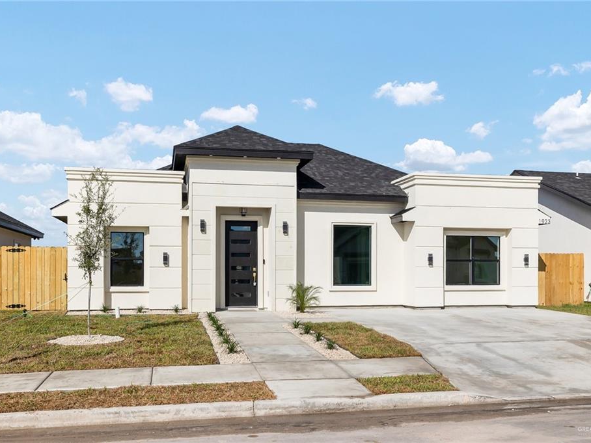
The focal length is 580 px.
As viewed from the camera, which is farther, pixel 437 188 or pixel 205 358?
pixel 437 188

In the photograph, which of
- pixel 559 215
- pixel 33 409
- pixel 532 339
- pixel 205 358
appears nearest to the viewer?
pixel 33 409

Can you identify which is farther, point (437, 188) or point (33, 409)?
point (437, 188)

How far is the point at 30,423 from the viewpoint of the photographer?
22.2ft

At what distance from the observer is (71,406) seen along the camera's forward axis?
7122 mm

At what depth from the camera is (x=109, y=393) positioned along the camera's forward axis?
25.0 ft

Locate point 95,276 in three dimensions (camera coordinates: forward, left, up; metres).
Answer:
(16.41, 5.59, -1.53)

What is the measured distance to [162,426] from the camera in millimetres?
6828

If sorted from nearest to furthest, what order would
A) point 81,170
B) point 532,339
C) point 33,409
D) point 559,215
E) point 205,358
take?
point 33,409
point 205,358
point 532,339
point 81,170
point 559,215

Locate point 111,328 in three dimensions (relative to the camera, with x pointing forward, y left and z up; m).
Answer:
(12.99, 4.07, -2.36)

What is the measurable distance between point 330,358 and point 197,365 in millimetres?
2252

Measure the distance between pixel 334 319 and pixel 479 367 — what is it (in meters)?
5.74

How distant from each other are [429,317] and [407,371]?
653cm

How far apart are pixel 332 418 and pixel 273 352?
336 cm

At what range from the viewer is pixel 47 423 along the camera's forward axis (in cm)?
678

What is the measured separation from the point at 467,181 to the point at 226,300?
26.3 ft

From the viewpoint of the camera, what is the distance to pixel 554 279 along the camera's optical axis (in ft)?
63.4

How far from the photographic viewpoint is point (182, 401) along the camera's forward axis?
24.0 ft

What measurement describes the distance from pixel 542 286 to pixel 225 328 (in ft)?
37.7

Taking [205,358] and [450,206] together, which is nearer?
[205,358]

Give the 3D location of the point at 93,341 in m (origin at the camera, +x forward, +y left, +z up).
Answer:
(11.17, 3.84, -2.29)

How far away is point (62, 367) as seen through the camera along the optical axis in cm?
910

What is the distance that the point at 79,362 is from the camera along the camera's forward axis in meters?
9.48
